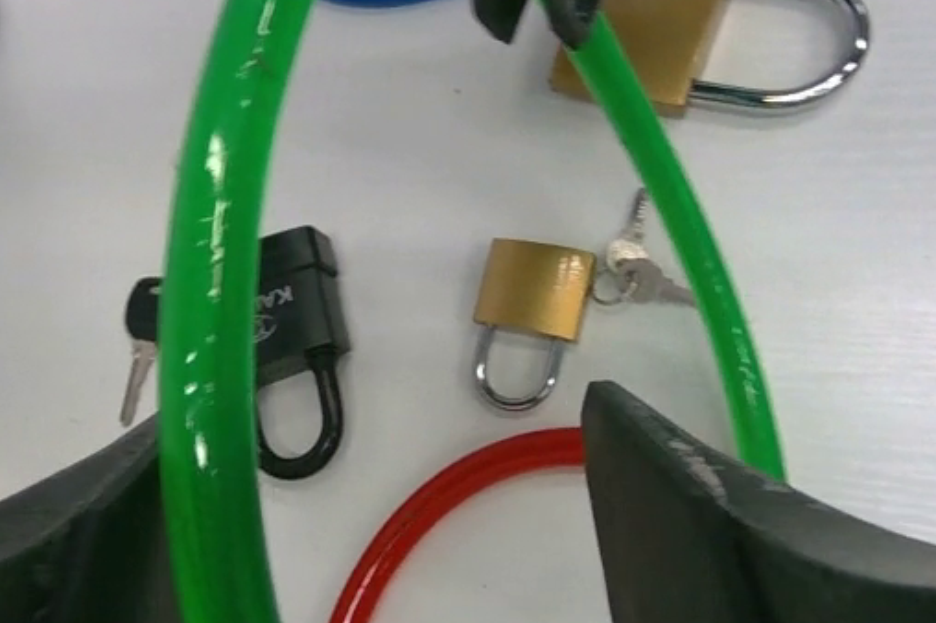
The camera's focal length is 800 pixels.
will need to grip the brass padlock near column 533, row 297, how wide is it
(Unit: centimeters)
4 centimeters, roughly.

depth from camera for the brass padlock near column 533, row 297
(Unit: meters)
The brass padlock near column 533, row 297 sits about 0.27 meters away.

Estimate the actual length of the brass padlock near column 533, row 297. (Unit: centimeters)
Approximately 6 centimeters.

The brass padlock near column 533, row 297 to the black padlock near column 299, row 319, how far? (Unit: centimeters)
roughly 8 centimeters

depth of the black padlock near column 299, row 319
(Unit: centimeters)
29 centimeters from the camera.

